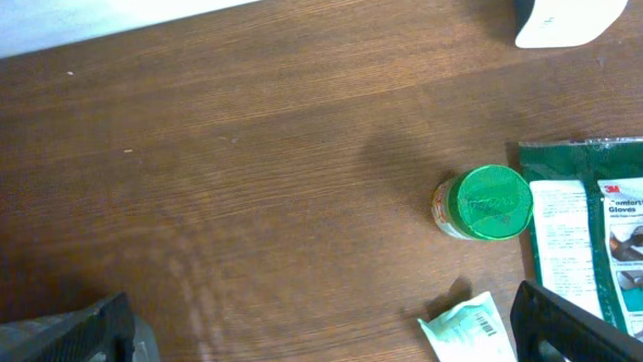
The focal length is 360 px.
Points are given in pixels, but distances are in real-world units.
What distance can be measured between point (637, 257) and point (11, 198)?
2.289 feet

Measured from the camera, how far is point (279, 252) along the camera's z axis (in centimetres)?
39.1

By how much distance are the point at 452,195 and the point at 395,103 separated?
142 millimetres

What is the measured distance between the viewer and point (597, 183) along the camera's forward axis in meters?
0.374

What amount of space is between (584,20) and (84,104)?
570mm

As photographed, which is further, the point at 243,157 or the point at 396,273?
the point at 243,157

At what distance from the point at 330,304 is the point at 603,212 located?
300 millimetres

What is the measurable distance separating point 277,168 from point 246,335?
18.6 cm

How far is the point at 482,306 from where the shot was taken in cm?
35.6

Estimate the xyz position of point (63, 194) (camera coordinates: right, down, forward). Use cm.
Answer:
(-30.7, 1.6, 41.0)

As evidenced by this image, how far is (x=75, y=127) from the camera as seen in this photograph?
422 mm

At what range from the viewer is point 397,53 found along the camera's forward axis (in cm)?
42.1

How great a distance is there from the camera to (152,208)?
0.404 m

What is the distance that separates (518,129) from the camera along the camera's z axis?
40.3cm

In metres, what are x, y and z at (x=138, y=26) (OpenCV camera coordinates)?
(-0.229, -0.194, 0.438)

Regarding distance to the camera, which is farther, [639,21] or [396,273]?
[639,21]

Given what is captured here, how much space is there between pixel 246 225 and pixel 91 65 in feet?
0.927

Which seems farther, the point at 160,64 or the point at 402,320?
the point at 160,64

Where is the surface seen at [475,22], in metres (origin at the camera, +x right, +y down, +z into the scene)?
(0.183, -0.188, 0.423)

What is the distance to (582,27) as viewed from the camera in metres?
0.381

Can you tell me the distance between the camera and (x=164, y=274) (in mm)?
392
